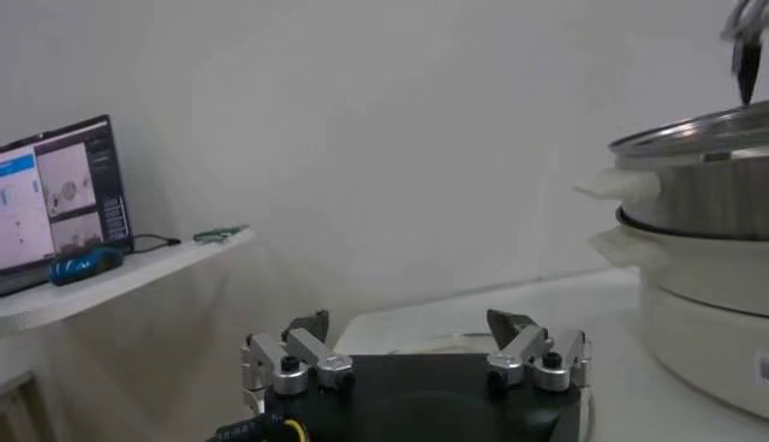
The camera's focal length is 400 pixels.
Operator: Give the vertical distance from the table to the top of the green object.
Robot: The top of the green object is 21.6 cm above the table.
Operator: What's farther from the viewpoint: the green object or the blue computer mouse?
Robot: Comparing the green object with the blue computer mouse, the object at greater depth is the green object.
